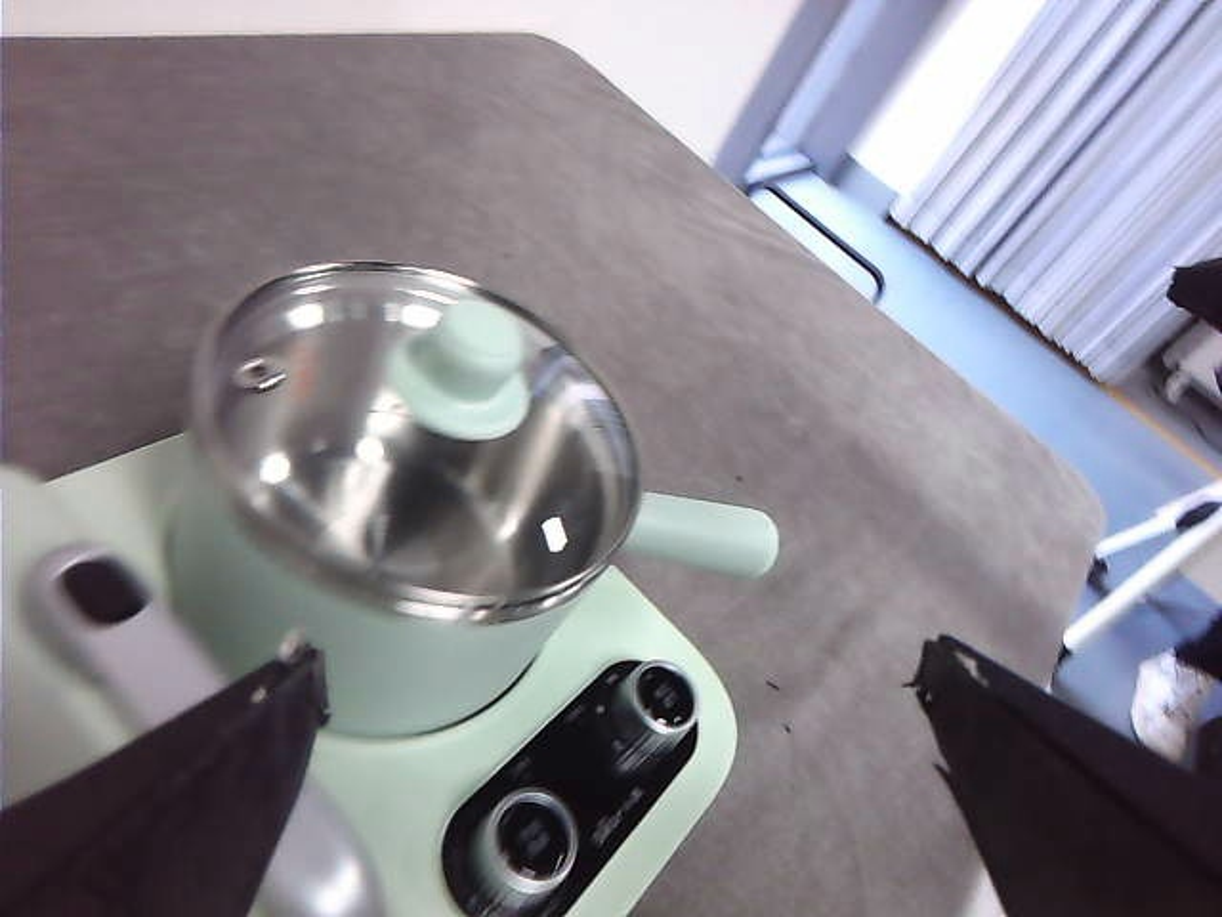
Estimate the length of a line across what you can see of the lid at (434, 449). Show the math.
Actual size: about 15.2 cm
Endpoints: (211, 332), (616, 546)
Size in pixels = sqrt((616 - 211)^2 + (546 - 332)^2) = 458 px
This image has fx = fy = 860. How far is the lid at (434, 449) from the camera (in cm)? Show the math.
Distance = focal length * actual size / size in pixels = 860 * 15.2 / 458 = 28.5 cm
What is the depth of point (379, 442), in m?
0.287
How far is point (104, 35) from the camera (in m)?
0.618
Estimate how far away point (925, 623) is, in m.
0.585
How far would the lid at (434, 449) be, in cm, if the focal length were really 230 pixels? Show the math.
Distance = focal length * actual size / size in pixels = 230 * 15.2 / 458 = 7.6 cm
